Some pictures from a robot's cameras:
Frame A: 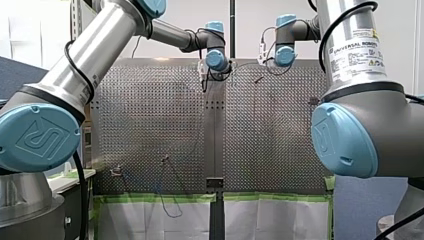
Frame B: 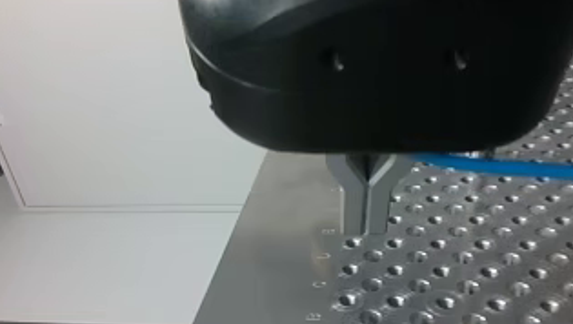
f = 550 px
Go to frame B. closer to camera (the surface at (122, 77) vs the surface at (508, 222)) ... the surface at (508, 222)
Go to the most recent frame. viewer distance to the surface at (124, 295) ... 1.28 meters
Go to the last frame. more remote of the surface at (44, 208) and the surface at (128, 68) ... the surface at (44, 208)
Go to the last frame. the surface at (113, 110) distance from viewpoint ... 1.45 meters
